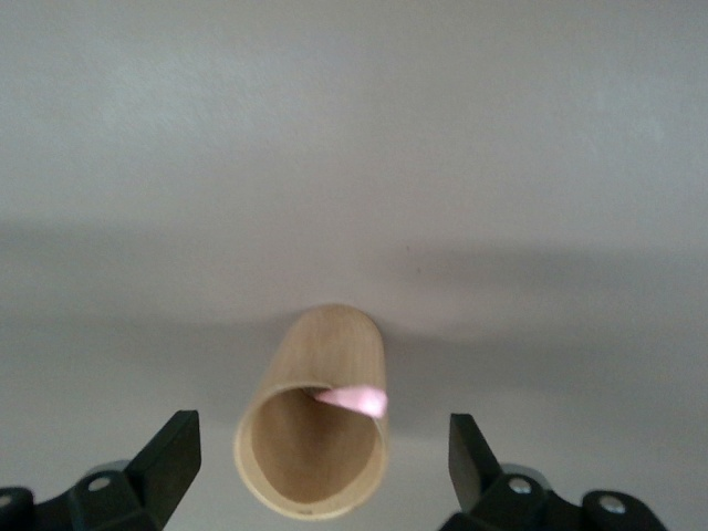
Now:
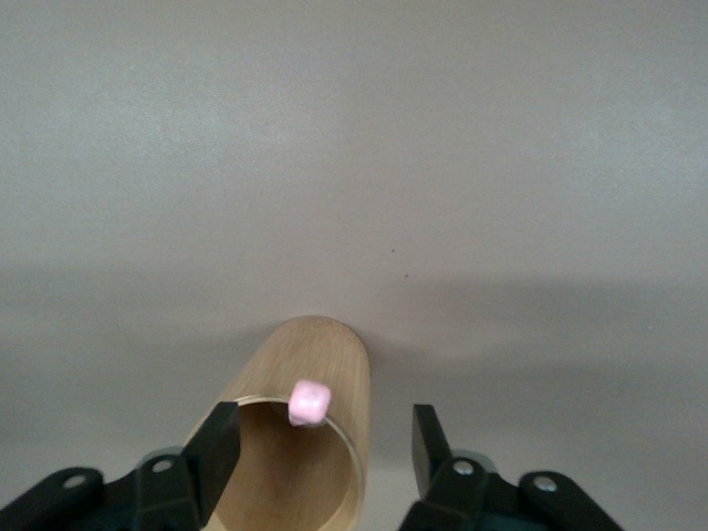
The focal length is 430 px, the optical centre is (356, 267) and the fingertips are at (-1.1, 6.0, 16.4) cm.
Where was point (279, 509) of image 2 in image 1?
[311, 470]
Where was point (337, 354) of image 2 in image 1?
[361, 342]
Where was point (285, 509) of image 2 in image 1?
[316, 470]
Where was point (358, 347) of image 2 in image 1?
[375, 333]
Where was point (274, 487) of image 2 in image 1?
[305, 452]
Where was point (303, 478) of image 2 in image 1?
[329, 445]
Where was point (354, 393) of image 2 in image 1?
[376, 378]
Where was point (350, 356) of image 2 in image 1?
[370, 343]
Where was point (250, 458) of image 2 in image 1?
[284, 427]
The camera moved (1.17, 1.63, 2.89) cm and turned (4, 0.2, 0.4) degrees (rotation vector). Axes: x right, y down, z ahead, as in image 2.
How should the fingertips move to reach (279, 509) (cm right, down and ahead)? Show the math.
Same point in image 1: (311, 470)
Lens distortion: small
Corrected for the turn = (311, 470) rotated by (-4, -0.2, -0.4) degrees = (309, 508)
Shift in x = 309 - 279 = 30 px
Pixels from centre = 309 - 356 = -47 px
Depth = (focal length * move right - pixels from centre * move ahead) / shift = (430 * 1.17 - (-47) * 2.89) / 30 = (503.1 - (-135.83)) / 30 = 638.93 / 30 = 21.3 cm
Right of the camera = (x - centre x) * depth / focal length = (279 - 356) * 21.3 / 430 = -3.8 cm
Down from the camera = (y - centre y) * depth / focal length = (509 - 267) * 21.3 / 430 = 12.0 cm
Offset = (right, down, depth) - fingertips = (-3.8, 12.0, 21.3) - (-1.1, 6.0, 16.4) = (-2.7, 6.0, 4.9) cm
Between the fingers? no
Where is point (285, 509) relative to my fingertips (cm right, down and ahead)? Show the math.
Same point in image 1: (316, 470)
Lens distortion: small
Corrected for the turn = (316, 470) rotated by (-4, -0.2, -0.4) degrees = (315, 508)
Shift in x = 315 - 285 = 30 px
Pixels from centre = 315 - 356 = -41 px
Depth = (focal length * move right - pixels from centre * move ahead) / shift = (430 * 1.17 - (-41) * 2.89) / 30 = (503.1 - (-118.49)) / 30 = 621.59 / 30 = 20.7 cm
Right of the camera ~ -3.4 cm
Down from the camera ~ 11.8 cm
Offset = (right, down, depth) - fingertips = (-3.4, 11.8, 20.7) - (-1.1, 6.0, 16.4) = (-2.3, 5.8, 4.3) cm
Between the fingers? no
